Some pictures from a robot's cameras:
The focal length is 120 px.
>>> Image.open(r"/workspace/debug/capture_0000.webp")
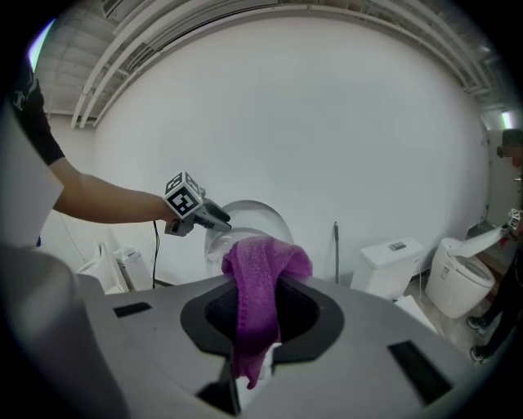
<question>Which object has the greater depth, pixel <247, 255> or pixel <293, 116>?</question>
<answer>pixel <293, 116></answer>
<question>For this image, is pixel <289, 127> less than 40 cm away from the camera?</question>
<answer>no</answer>
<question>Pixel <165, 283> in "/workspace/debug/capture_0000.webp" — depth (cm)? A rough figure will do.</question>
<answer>approx. 113 cm</answer>
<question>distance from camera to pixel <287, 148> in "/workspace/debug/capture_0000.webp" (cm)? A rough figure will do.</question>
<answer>approx. 68 cm</answer>
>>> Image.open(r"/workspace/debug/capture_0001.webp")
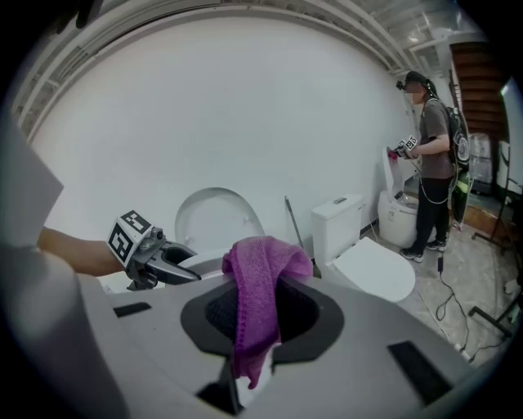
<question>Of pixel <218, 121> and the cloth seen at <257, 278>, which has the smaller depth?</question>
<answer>the cloth seen at <257, 278></answer>
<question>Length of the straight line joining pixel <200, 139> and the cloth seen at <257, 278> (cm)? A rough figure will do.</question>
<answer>approx. 85 cm</answer>
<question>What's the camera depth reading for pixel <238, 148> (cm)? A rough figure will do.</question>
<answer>approx. 75 cm</answer>
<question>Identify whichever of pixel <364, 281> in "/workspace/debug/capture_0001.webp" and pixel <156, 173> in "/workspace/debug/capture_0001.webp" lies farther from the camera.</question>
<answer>pixel <156, 173> in "/workspace/debug/capture_0001.webp"</answer>
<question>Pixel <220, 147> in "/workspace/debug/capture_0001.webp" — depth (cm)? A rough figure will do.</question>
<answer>approx. 72 cm</answer>
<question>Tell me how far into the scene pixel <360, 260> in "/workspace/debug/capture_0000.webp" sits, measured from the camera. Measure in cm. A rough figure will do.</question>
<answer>approx. 48 cm</answer>
